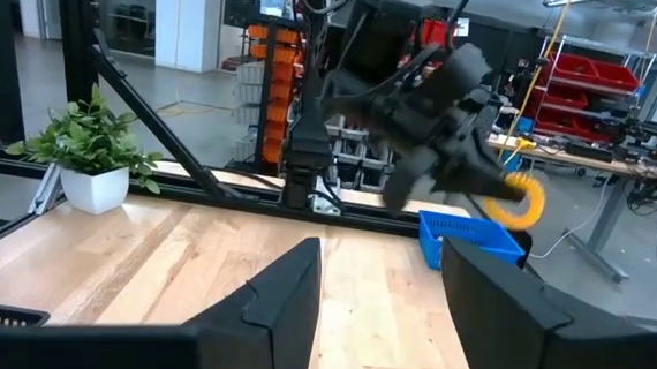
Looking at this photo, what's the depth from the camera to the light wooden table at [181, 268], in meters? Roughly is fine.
0.49 meters.
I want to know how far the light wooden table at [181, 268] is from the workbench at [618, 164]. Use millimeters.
2639 millimeters.
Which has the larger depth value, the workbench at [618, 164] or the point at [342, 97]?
The workbench at [618, 164].
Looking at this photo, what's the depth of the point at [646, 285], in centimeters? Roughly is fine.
240 centimeters.
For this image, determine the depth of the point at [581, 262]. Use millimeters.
2558 millimeters.
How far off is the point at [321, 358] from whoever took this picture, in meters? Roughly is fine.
0.39 meters.
